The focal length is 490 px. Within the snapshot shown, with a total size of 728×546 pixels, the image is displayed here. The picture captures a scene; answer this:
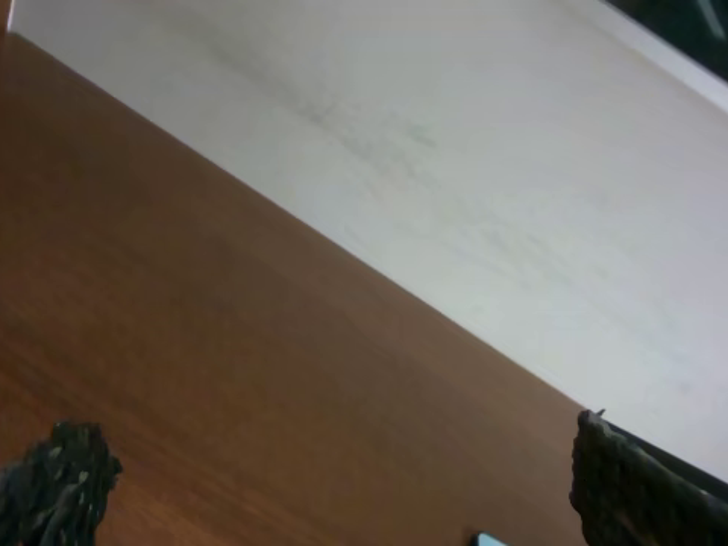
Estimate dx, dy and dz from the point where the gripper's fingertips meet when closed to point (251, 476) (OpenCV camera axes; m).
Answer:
(-0.063, 0.088, 0.196)

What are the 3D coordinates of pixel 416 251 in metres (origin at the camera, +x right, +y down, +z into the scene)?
(0.065, -0.027, 0.622)

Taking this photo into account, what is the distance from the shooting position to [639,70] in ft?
1.690

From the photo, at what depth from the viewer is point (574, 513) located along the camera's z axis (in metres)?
0.449

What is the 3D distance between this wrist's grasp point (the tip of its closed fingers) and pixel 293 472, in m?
0.239

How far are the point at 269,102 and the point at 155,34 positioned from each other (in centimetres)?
16.0

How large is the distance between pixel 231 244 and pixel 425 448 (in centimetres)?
26.4

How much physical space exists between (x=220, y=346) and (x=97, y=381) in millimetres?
96

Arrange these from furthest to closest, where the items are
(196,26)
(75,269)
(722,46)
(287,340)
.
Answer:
(196,26) → (722,46) → (287,340) → (75,269)

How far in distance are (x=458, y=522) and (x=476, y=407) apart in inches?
6.31

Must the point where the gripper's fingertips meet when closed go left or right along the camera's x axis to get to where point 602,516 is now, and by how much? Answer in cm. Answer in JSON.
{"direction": "right", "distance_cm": 4.8}

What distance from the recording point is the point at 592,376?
643 mm

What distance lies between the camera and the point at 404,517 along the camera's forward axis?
1.091 feet

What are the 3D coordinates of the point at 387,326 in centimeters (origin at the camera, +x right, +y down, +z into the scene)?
(2.5, 5.8, 53.5)

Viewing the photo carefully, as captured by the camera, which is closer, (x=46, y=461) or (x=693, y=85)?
(x=46, y=461)

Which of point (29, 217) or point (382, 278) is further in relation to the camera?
point (382, 278)

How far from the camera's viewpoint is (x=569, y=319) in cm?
62.0

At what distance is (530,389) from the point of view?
0.609m

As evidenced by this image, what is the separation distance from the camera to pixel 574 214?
1.885 ft

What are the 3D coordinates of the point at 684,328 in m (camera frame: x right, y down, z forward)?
(0.384, 0.066, 0.601)

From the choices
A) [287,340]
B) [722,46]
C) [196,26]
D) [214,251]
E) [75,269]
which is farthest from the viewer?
[196,26]

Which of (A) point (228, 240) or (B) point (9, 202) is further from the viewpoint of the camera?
(A) point (228, 240)

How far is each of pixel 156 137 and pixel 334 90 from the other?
0.223 m

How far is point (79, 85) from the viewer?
0.582 m

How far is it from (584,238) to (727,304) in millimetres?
181

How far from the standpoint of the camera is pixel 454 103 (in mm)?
554

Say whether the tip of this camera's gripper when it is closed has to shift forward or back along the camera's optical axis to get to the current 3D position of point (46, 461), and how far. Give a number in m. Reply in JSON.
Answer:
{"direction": "back", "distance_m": 0.021}
